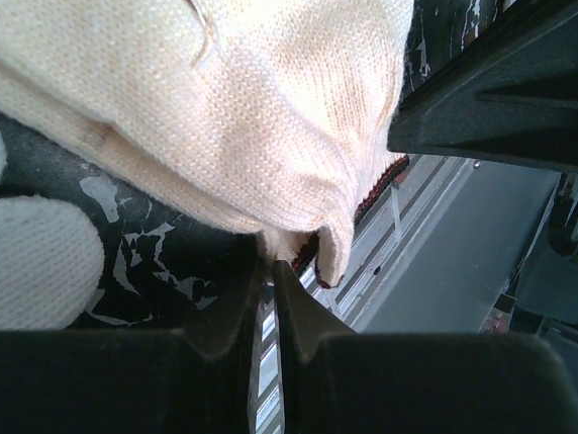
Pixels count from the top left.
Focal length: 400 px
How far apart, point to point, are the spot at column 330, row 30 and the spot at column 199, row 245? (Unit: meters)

About 0.074 meters, straight-line.

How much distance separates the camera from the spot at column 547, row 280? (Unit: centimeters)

Close to 183.5 centimeters.

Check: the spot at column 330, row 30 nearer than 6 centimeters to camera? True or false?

false

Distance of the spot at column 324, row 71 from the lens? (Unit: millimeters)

Its depth is about 108 millimeters.

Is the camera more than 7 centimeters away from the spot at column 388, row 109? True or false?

true

